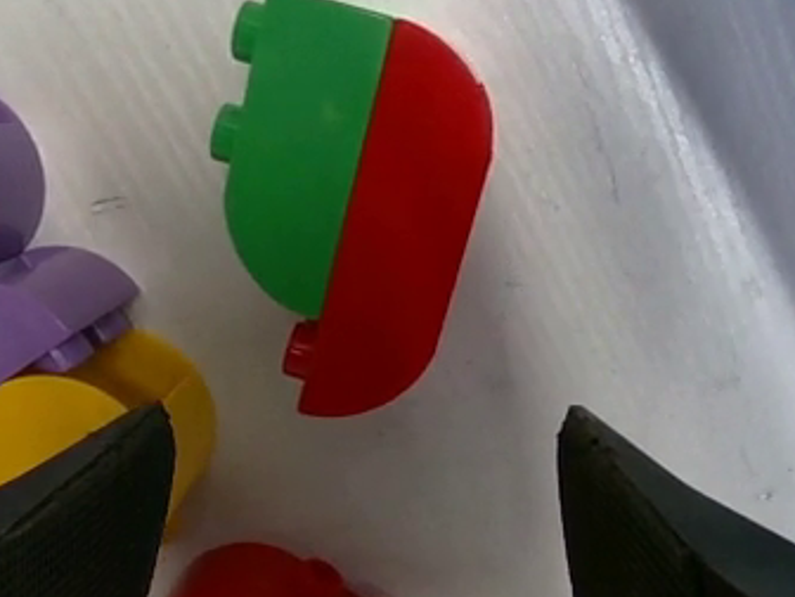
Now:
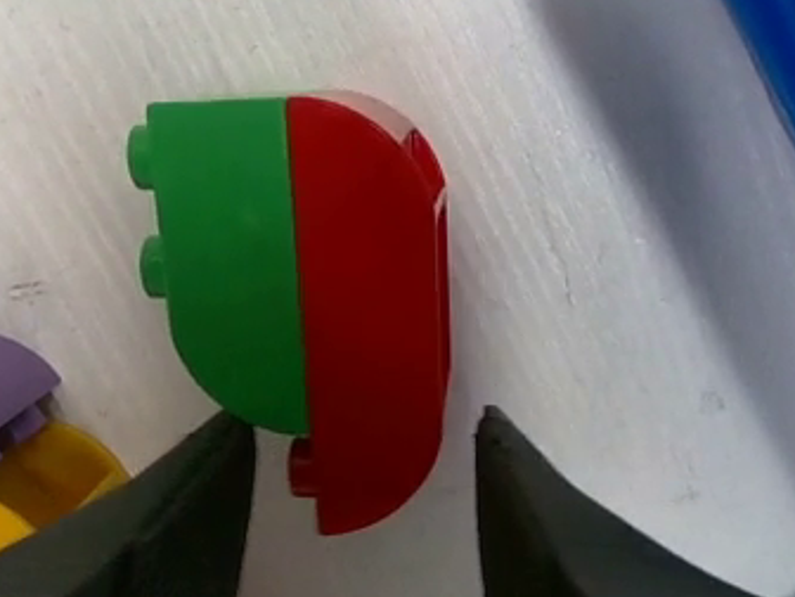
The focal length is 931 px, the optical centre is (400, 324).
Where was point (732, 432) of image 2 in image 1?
[770, 319]
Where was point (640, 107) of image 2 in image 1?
[679, 12]
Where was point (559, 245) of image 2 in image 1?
[605, 145]
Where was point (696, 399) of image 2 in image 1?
[736, 288]
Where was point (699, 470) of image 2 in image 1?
[739, 356]
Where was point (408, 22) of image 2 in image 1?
out of view
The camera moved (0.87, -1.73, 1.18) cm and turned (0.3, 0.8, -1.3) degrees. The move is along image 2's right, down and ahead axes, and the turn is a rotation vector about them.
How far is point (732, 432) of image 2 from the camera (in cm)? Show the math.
In image 1: (770, 319)
Lens distortion: small
Corrected for the turn = (770, 319) rotated by (-0.3, -0.8, 1.3) degrees = (755, 332)
Parallax in y = 332 - 432 = -100 px
Pixels from centre = 332 - 324 = 8 px
Depth = (focal length * move down - pixels from centre * move ahead) / parallax = (931 * (-1.73) - 8 * 1.18) / (-100) = (-1610.63 - 9.44) / (-100) = -1620.07 / (-100) = 16.2 cm
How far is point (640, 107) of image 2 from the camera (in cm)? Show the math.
In image 1: (679, 12)
Lens distortion: small
Corrected for the turn = (679, 12) rotated by (-0.3, -0.8, 1.3) degrees = (671, 25)
Parallax in y = 25 - 107 = -82 px
Pixels from centre = 25 - 324 = -299 px
Depth = (focal length * move down - pixels from centre * move ahead) / parallax = (931 * (-1.73) - (-299) * 1.18) / (-82) = (-1610.63 - (-352.82)) / (-82) = -1257.81 / (-82) = 15.3 cm
